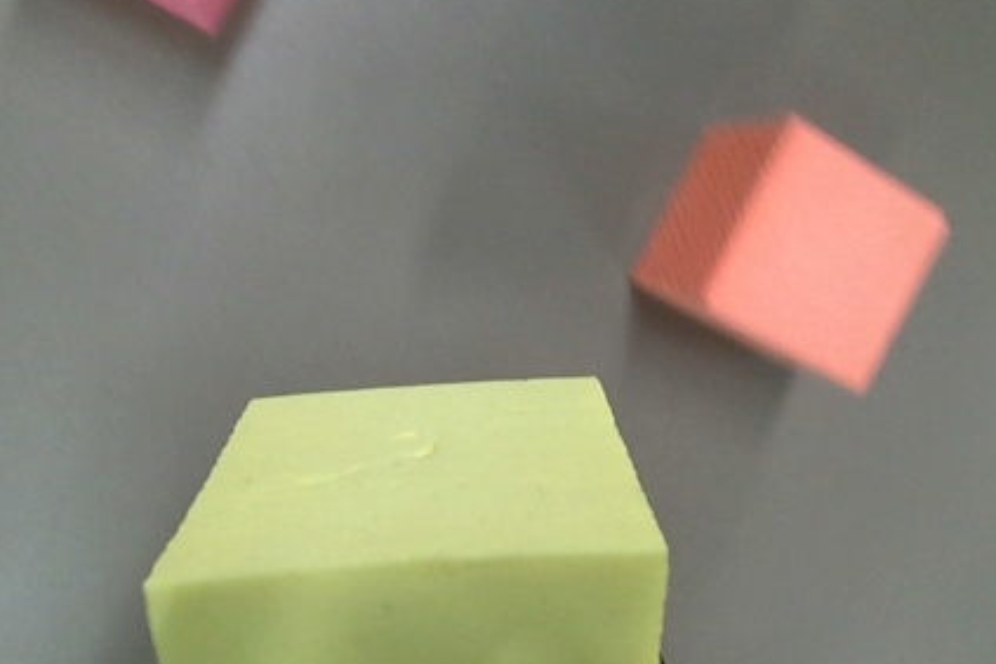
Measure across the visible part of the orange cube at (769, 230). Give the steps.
Actual size ≈ 8.5 cm
Edges: (679, 183), (912, 305)
Size in pixels = √((912 - 679)² + (305 - 183)²) = 263 px
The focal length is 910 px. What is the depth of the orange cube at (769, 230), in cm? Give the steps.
Depth = focal length · actual size / size in pixels = 910 · 8.5 / 263 = 29.4 cm
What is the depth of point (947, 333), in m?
0.353
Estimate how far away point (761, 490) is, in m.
0.344
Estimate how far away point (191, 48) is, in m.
0.281
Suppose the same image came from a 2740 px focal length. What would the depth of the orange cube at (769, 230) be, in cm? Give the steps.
Depth = focal length · actual size / size in pixels = 2740 · 8.5 / 263 = 88.6 cm
